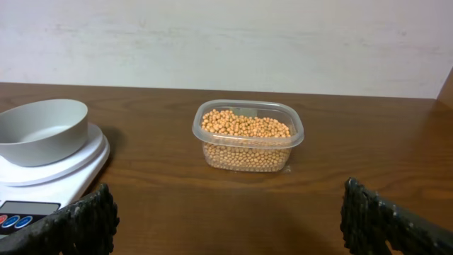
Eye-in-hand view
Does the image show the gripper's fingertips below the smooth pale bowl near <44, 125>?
yes
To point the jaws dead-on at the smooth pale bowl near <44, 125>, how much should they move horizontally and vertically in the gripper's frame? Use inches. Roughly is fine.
11 inches to the left, 3 inches down
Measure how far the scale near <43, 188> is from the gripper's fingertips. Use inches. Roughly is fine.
12 inches
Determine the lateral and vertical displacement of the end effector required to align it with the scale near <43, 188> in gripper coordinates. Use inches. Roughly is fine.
9 inches to the left, 5 inches down
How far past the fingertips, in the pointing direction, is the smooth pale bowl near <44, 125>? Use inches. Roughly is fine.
10 inches
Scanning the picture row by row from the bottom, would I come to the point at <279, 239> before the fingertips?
yes
